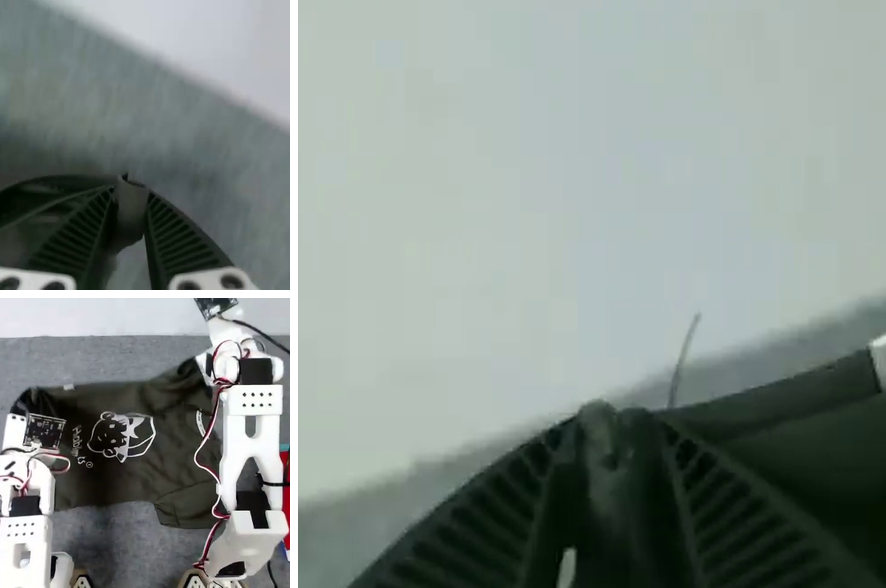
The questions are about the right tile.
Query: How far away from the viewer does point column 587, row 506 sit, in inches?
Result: It's roughly 4.7 inches from the lens.
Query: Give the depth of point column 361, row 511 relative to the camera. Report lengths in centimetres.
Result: Around 52.9 centimetres.
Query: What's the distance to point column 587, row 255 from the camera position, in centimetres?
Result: The camera is 44.4 centimetres from point column 587, row 255.
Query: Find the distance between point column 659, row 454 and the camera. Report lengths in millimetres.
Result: 122 millimetres from the camera.
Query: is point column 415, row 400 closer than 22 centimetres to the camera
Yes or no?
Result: No
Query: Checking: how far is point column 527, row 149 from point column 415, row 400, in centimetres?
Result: Estimated: 17.6 centimetres.
